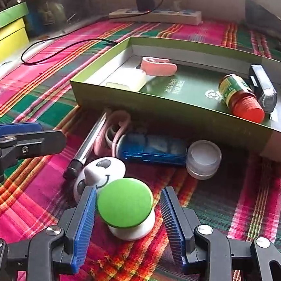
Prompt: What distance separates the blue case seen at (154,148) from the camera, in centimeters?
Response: 15.9 cm

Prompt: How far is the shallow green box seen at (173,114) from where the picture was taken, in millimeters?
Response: 170 mm

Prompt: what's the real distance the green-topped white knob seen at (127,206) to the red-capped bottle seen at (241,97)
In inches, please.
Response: 5.6 in

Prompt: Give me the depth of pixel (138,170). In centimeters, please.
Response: 16.2 cm

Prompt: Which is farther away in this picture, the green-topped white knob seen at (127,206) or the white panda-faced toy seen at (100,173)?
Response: the white panda-faced toy

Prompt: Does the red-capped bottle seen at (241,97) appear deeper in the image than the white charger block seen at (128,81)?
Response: no

